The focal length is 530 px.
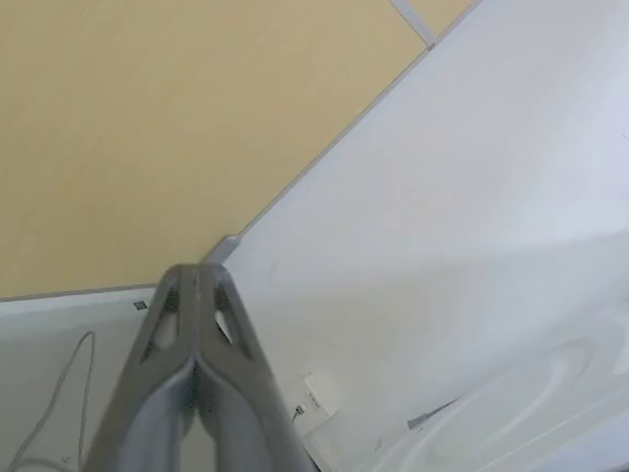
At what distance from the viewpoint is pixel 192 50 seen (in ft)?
2.101

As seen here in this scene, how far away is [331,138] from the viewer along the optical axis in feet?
3.584

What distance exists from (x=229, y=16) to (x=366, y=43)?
12.60 inches

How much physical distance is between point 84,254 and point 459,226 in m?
0.690

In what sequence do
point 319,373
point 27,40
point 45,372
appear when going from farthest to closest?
point 319,373
point 45,372
point 27,40

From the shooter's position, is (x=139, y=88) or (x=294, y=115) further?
(x=294, y=115)

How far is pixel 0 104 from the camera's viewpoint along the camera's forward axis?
19.99 inches

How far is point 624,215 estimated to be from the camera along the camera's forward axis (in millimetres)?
971

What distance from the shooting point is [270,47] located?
0.741 metres

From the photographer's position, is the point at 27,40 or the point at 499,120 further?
the point at 499,120

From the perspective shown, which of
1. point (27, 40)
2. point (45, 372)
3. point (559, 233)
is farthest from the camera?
point (559, 233)

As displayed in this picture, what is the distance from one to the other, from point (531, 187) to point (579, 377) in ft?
1.651

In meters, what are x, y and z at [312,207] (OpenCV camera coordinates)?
(-0.010, -0.061, 1.189)

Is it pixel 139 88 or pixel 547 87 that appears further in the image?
pixel 547 87

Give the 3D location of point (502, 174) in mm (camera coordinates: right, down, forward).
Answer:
(330, -111, 1043)

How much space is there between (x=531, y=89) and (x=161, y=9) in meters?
0.714

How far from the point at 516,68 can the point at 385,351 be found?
580mm

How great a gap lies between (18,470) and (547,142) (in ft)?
3.313

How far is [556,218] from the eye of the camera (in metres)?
1.008

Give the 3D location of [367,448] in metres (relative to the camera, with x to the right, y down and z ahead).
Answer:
(0.103, 0.441, 1.131)

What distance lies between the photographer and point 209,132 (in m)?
0.800

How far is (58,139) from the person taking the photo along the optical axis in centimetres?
60.1

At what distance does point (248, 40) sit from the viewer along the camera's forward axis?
698 mm
